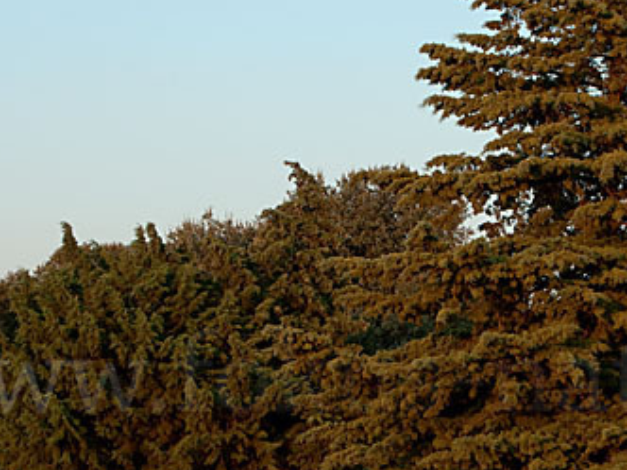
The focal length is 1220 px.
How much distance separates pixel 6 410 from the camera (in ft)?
98.2

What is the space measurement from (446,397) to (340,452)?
2.16 m

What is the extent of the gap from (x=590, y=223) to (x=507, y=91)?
8.08ft

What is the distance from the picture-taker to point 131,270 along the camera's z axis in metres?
30.6

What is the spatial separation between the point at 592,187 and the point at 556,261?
2.73 m

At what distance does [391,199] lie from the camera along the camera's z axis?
48.5 metres

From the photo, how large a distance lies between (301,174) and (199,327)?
17.8 feet

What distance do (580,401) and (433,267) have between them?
2.99m

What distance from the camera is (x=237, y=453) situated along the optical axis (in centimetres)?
2897

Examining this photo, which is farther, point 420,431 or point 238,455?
point 238,455

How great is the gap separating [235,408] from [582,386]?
43.9 feet

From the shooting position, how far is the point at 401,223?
48528 mm

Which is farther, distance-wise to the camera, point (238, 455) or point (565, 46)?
point (238, 455)

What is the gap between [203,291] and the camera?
30.7m

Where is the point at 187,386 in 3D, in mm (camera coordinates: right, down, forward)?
(-2879, 3477, 28392)

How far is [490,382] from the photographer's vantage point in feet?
60.2

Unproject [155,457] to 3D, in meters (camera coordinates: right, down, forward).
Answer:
(-3.66, 5.20, 28.84)

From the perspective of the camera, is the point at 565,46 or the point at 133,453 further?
the point at 133,453

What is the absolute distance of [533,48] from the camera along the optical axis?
1972 cm

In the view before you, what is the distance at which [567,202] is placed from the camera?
19.9 metres

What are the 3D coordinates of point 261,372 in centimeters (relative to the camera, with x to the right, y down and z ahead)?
(-124, 331, 2946)
